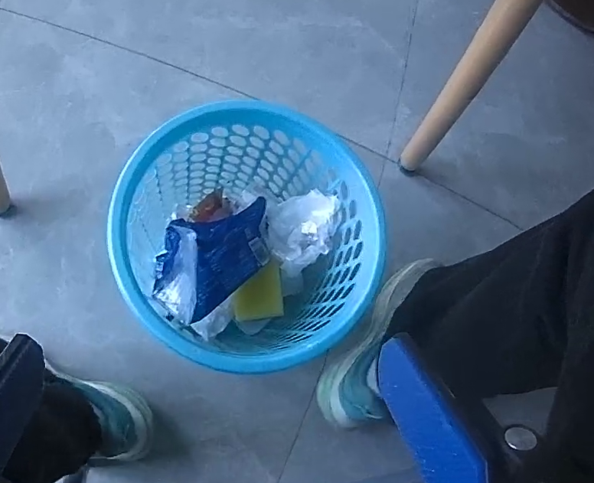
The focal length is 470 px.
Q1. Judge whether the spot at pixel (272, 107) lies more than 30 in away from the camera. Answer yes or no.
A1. No

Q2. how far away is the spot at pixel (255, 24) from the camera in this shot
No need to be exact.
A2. About 32 in

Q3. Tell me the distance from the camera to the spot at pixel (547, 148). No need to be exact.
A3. About 37 in

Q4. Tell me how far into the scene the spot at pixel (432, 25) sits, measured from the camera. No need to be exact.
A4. About 37 in

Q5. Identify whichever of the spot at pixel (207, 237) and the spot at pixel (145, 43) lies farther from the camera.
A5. The spot at pixel (145, 43)

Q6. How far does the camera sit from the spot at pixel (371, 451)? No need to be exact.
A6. About 27 in

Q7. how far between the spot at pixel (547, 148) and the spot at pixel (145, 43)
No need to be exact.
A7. About 34 in

